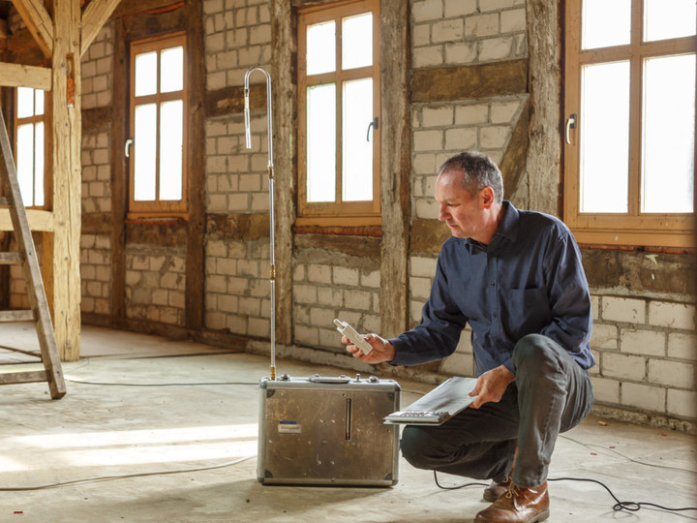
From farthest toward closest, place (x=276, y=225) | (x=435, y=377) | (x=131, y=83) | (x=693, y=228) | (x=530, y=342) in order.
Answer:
(x=131, y=83)
(x=276, y=225)
(x=435, y=377)
(x=693, y=228)
(x=530, y=342)

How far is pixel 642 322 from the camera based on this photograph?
471cm

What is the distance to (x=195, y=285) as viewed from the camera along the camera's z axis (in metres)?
7.75

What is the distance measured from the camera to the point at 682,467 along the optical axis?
3857mm

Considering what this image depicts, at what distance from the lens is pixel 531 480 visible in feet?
9.05

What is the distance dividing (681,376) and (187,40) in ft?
16.7

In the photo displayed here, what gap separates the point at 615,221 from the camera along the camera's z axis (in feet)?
15.9

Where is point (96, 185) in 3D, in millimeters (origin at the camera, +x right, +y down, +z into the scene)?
(-2507, -756, 8953)

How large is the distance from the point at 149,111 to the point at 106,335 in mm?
2094

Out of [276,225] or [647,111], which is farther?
[276,225]

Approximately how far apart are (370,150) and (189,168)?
212 centimetres

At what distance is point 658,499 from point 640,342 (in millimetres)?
1487

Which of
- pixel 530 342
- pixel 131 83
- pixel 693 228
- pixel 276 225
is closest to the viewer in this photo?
pixel 530 342

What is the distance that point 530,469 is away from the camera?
8.99 feet

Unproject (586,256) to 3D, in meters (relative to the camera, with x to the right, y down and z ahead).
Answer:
(1.31, -0.03, 4.96)

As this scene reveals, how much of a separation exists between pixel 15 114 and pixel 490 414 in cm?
837

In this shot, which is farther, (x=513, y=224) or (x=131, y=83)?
(x=131, y=83)

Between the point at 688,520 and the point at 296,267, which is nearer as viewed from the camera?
the point at 688,520

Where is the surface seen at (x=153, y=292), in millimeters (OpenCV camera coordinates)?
(-1789, 280, 8258)

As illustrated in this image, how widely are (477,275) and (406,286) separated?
285 cm

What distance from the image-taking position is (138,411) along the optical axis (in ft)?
16.1

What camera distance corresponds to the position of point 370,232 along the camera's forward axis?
620 cm

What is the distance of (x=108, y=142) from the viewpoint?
8.75m
